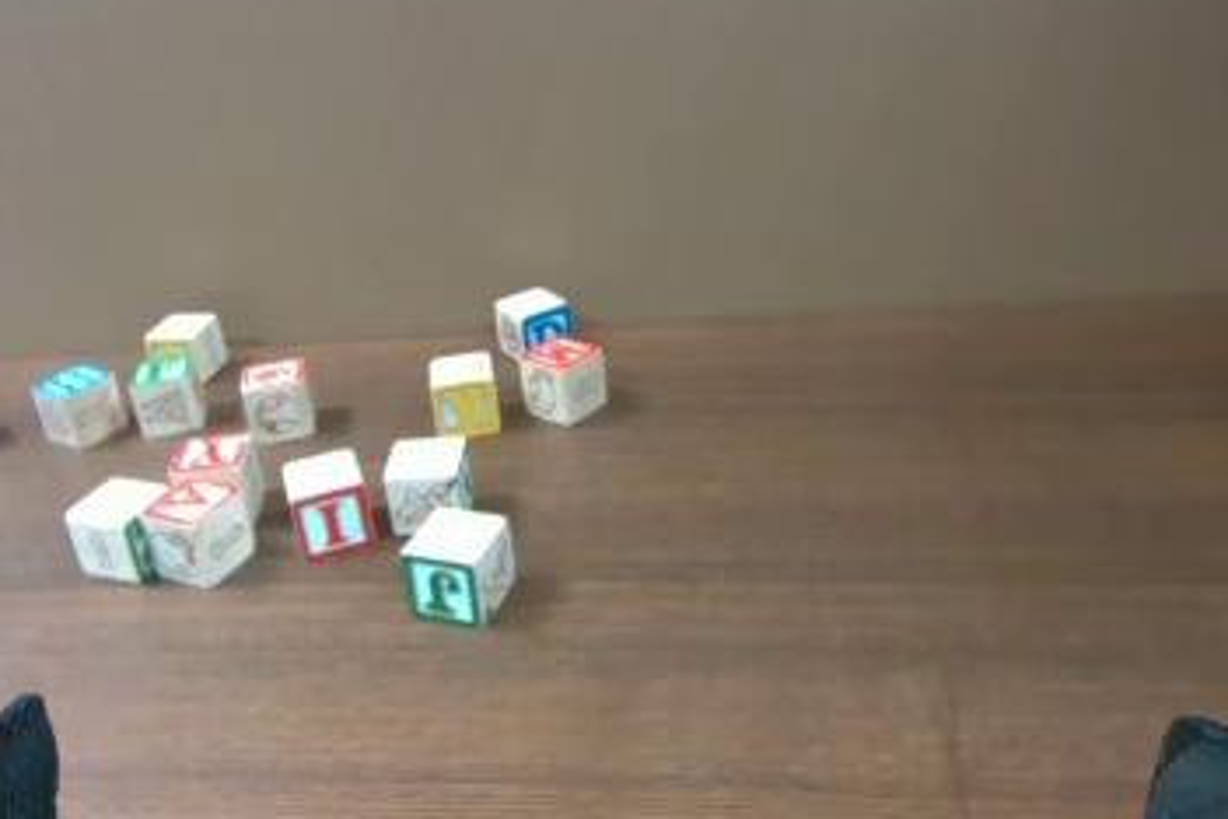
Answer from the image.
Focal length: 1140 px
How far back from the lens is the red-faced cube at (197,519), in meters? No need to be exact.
~0.44 meters
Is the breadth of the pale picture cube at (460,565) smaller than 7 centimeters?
yes
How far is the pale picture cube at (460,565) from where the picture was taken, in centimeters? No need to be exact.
~40 centimeters
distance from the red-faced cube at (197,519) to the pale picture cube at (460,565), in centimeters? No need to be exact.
~12 centimeters
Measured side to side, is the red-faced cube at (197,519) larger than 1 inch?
yes
